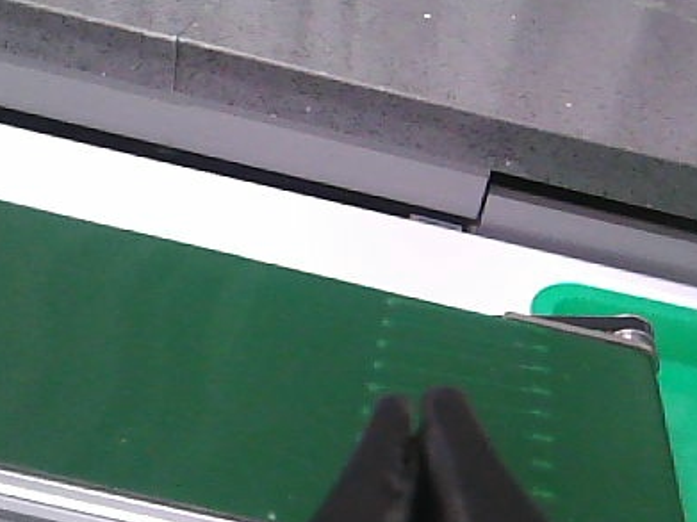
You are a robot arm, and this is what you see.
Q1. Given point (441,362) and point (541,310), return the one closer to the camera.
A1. point (441,362)

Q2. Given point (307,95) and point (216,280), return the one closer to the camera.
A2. point (216,280)

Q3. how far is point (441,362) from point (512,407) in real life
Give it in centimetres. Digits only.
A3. 3.8

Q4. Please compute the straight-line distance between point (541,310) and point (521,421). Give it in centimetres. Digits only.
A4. 14.8

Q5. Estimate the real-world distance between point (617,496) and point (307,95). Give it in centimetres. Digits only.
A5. 33.8

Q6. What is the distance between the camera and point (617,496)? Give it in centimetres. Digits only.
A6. 34.9

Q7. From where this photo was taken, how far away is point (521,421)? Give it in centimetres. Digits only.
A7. 37.5

